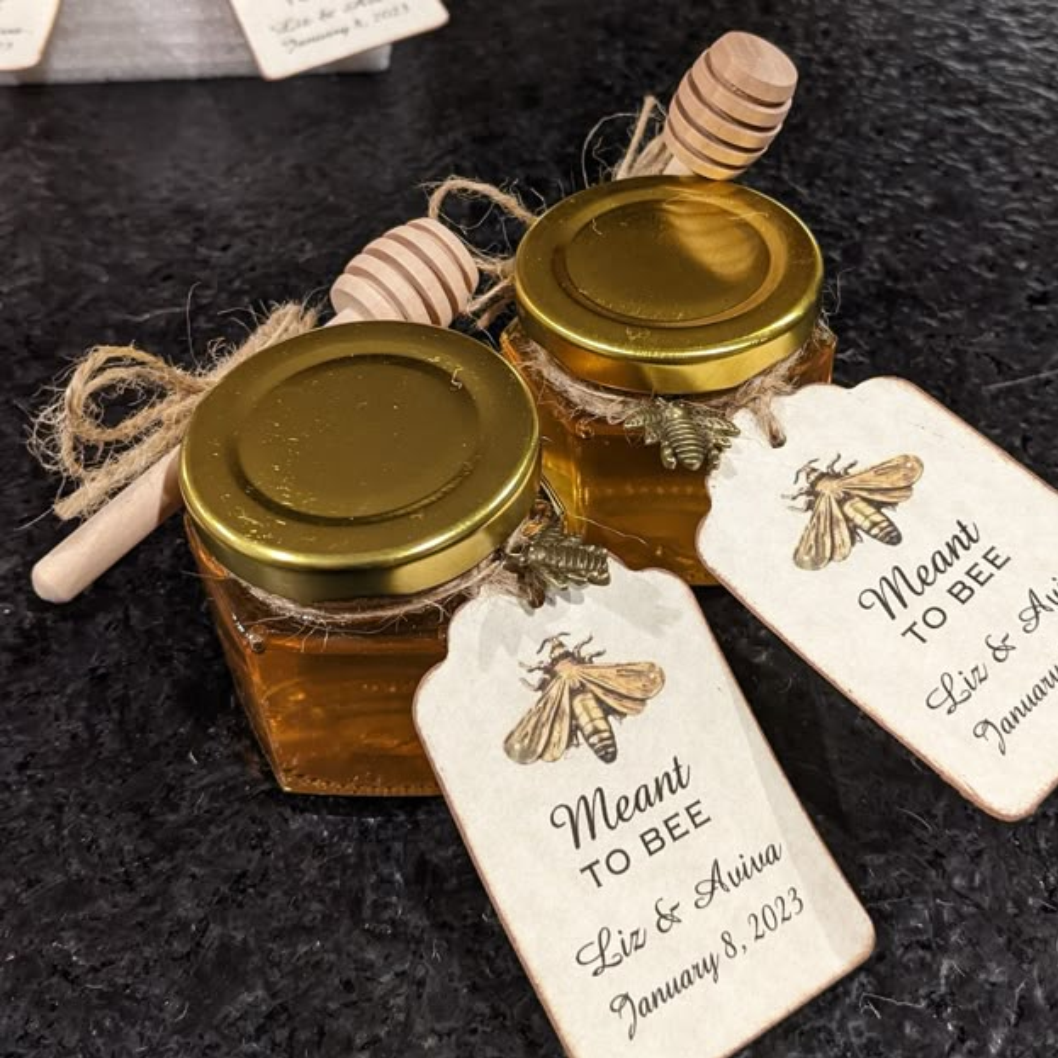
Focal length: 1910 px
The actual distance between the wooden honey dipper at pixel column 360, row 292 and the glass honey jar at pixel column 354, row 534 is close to 56 millimeters.
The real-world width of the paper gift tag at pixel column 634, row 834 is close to 37 millimeters.
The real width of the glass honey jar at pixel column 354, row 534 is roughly 39 millimeters.
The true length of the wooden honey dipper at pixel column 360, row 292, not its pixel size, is 77 millimeters.
